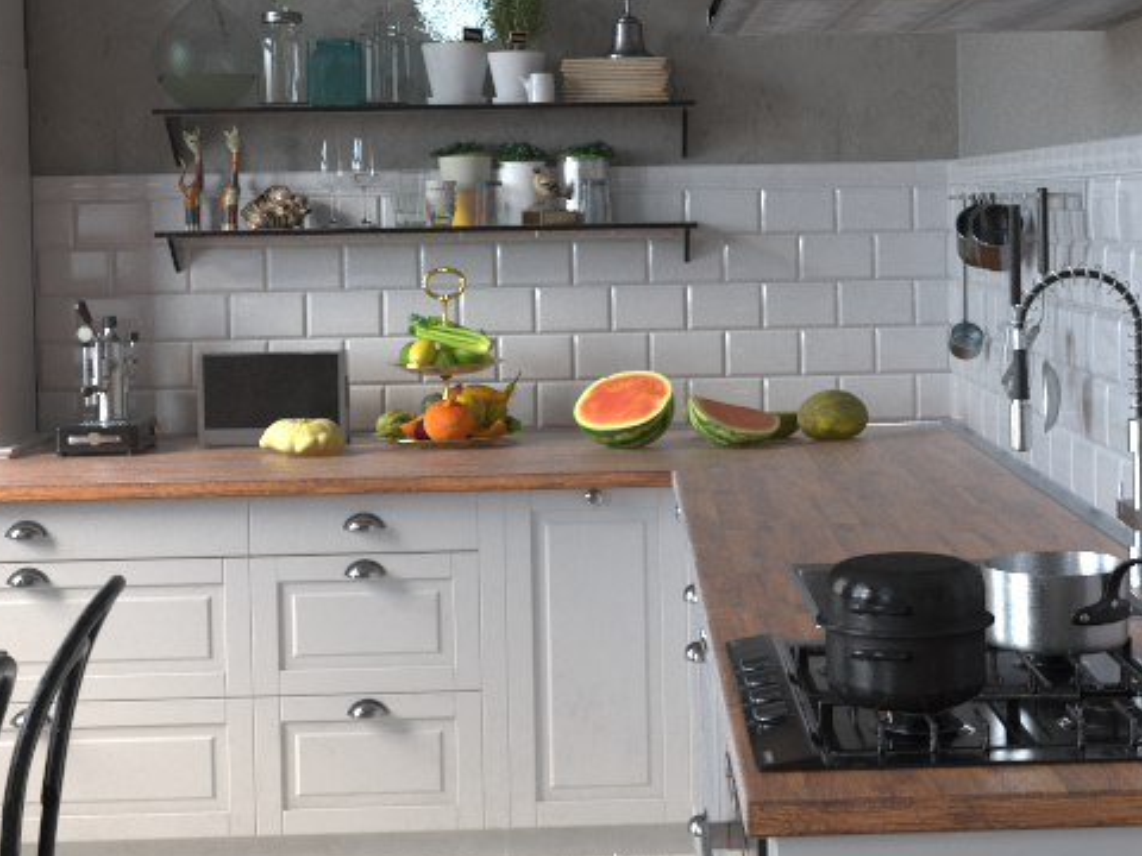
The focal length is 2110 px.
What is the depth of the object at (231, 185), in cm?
520.4
